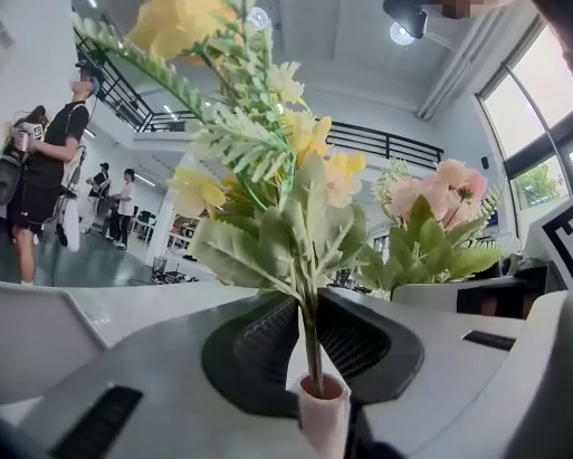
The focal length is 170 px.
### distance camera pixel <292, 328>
about 0.10 metres

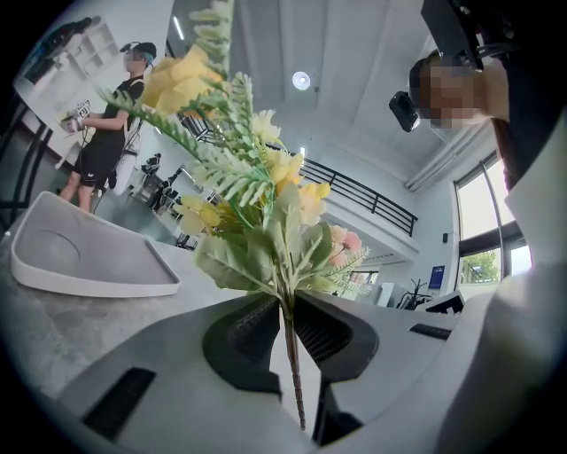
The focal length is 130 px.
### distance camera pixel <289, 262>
about 0.10 metres

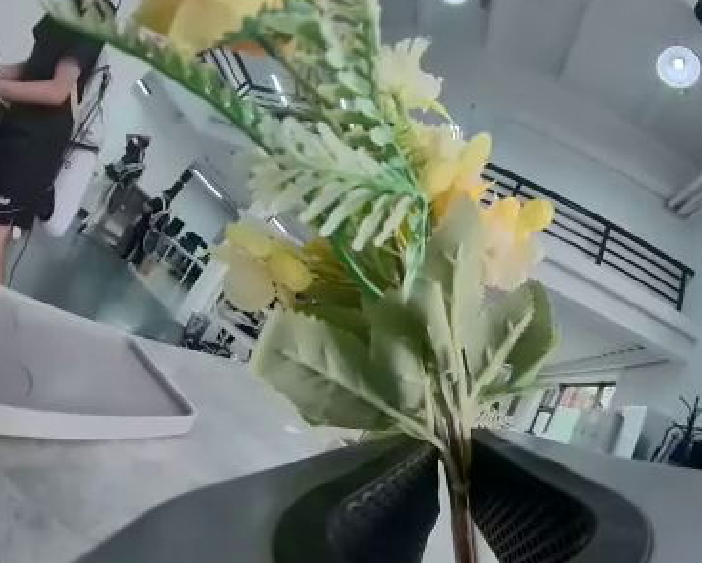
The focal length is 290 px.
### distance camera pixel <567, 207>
about 2.53 metres

